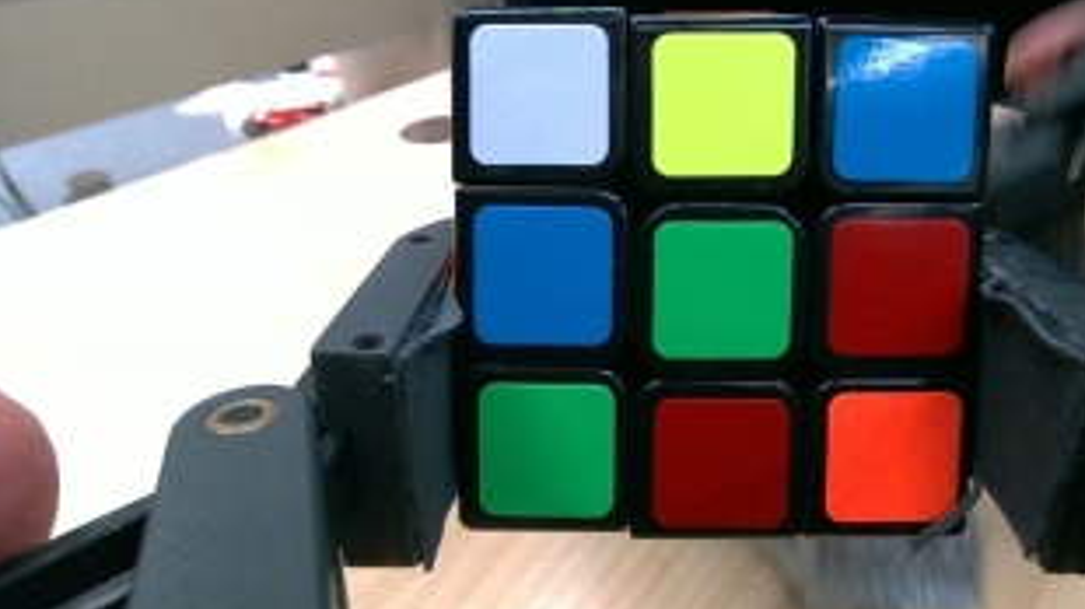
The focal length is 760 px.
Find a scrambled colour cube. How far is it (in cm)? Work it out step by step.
Location: (722, 267)
Edge pixels: (455, 265), (973, 282)
Size in pixels = √((973 − 455)² + (282 − 265)²) = 518 px
True size ≈ 6.0 cm
Depth = focal length × true size ÷ size in pixels = 760 × 6.0 ÷ 518 = 8.8 cm
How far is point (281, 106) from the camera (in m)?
2.281
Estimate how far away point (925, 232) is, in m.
0.087
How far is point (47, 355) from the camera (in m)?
0.302
